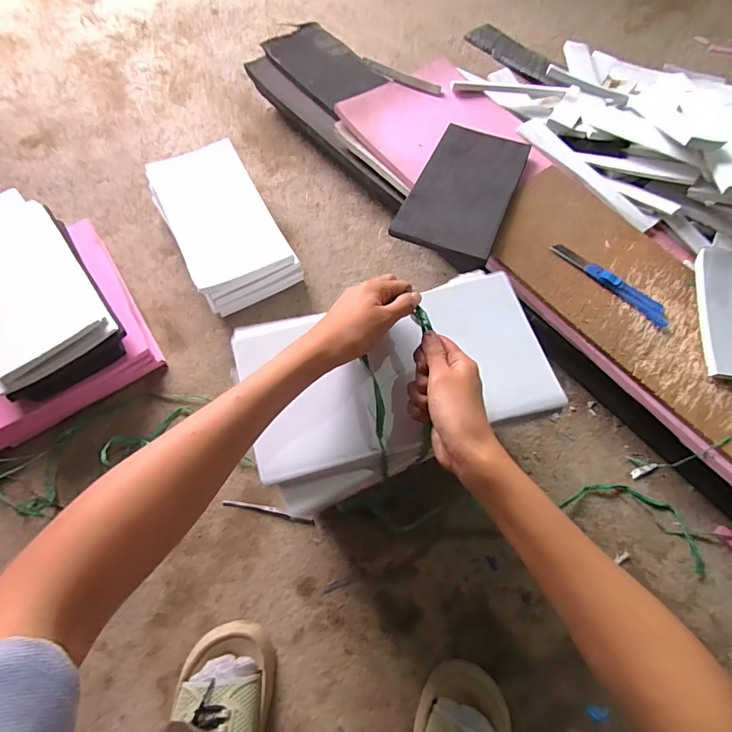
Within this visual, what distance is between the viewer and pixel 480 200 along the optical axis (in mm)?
642

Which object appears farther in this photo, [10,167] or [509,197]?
[10,167]

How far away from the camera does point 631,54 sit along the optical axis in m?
0.970

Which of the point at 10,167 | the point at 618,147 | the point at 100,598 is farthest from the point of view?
the point at 10,167

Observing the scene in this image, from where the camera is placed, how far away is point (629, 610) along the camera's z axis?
23.7 cm

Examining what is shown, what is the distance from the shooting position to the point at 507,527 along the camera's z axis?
282mm

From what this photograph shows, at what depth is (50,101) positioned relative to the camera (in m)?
0.902

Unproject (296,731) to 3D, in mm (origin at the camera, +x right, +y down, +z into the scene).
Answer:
(-79, 416, 466)

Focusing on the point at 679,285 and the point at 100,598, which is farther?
the point at 679,285

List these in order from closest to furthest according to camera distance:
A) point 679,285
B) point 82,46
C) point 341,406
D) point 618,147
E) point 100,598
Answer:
point 100,598 < point 341,406 < point 679,285 < point 618,147 < point 82,46

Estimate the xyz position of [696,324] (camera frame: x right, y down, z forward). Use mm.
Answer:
(472, -60, 584)

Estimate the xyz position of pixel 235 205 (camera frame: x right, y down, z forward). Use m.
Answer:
(-0.212, -0.260, 0.666)

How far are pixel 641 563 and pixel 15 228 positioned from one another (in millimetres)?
975

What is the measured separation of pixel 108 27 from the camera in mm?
1015

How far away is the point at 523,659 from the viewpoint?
500 mm

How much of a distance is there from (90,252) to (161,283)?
0.110 metres

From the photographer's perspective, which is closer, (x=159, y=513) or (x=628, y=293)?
(x=159, y=513)

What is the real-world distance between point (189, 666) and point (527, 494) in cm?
44.4

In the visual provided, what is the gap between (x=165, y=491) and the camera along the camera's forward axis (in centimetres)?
23.1

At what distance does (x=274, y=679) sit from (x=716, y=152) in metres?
0.883

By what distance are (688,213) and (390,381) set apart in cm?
60.0

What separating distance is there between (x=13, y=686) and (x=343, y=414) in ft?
0.850

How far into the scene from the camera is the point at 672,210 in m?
0.646
